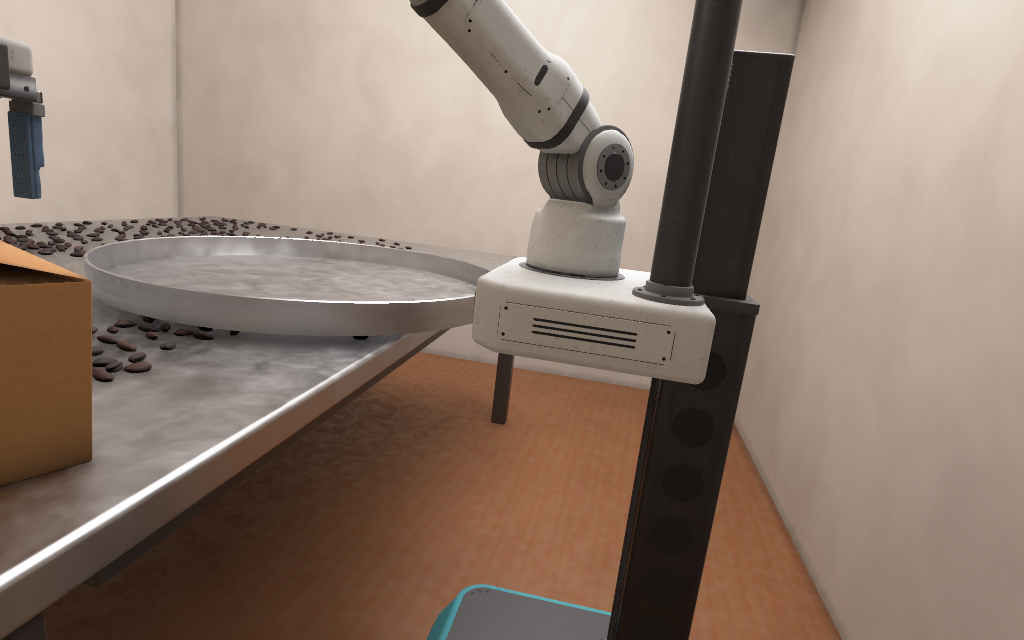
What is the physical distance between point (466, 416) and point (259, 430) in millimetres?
2183

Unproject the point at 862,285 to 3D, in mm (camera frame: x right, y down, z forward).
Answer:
(1094, -108, 1825)

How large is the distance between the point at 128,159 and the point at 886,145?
3.857 m

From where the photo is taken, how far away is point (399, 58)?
346.9cm

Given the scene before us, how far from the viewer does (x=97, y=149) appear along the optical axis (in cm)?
327.6

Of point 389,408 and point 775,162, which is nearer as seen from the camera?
point 389,408

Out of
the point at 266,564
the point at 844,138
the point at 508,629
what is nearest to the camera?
the point at 508,629

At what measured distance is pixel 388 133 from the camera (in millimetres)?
3569

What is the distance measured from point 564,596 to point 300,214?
2.993 m

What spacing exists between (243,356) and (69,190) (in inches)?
120.39

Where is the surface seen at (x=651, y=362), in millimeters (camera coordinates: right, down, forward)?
(166, 51, 696)

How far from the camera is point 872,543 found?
5.009 feet

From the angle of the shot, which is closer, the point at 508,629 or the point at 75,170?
the point at 508,629

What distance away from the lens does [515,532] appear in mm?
1937

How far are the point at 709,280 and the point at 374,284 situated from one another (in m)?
0.944

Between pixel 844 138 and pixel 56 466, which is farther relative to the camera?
pixel 844 138

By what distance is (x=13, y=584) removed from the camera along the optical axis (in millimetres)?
416

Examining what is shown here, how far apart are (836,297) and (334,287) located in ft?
5.458

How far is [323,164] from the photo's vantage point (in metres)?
3.685

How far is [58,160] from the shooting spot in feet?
10.046

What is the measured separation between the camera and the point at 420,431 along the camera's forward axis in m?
2.624

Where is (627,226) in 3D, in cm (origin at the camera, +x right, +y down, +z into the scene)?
(67.5, -54.7, 341.6)

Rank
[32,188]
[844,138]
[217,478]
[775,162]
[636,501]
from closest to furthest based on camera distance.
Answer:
[32,188]
[217,478]
[636,501]
[844,138]
[775,162]
